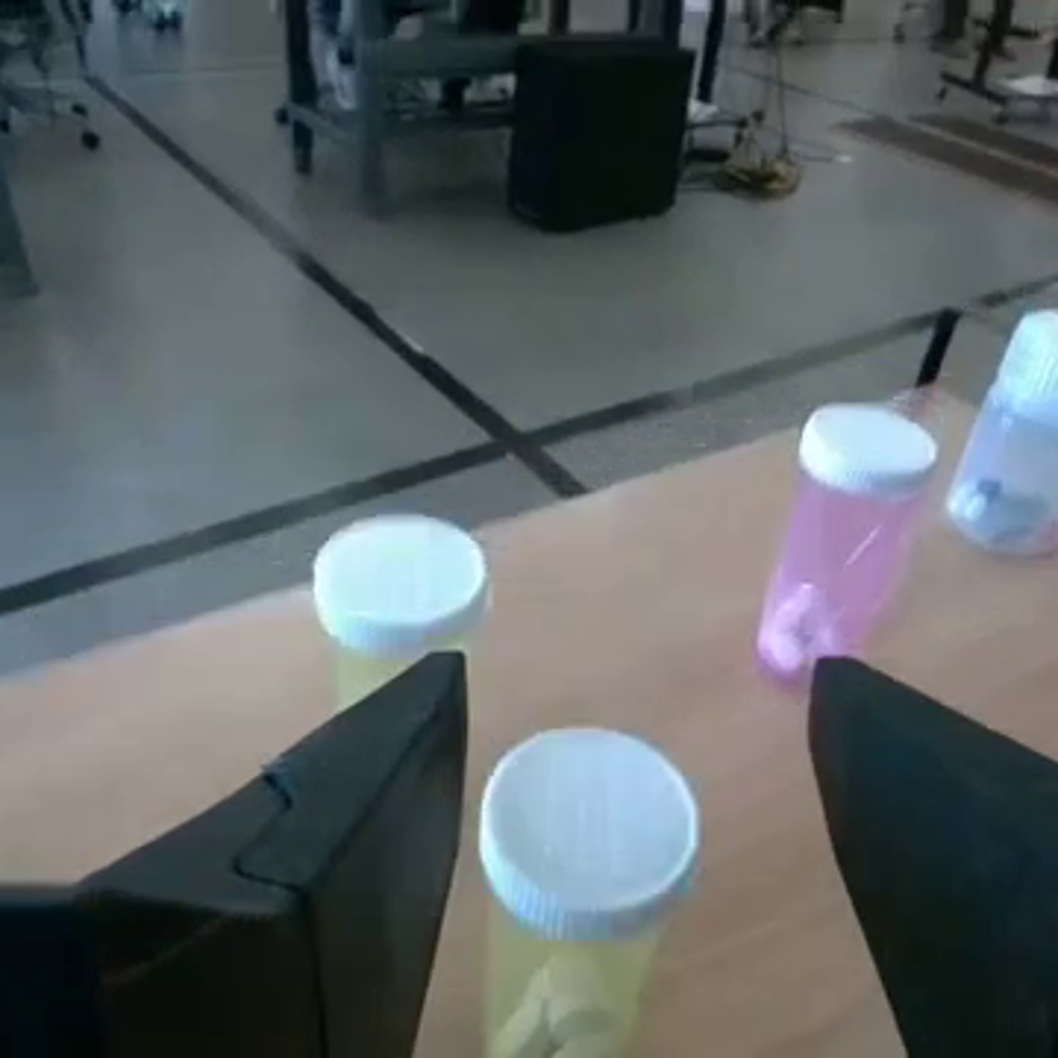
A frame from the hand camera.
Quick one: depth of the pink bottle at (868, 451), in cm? 19.6
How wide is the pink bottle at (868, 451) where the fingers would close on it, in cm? 2.6
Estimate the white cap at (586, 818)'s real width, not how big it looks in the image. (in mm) 26
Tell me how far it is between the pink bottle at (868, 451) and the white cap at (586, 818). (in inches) 4.4
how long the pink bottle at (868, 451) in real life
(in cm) 5.9
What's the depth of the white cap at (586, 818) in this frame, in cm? 11.5
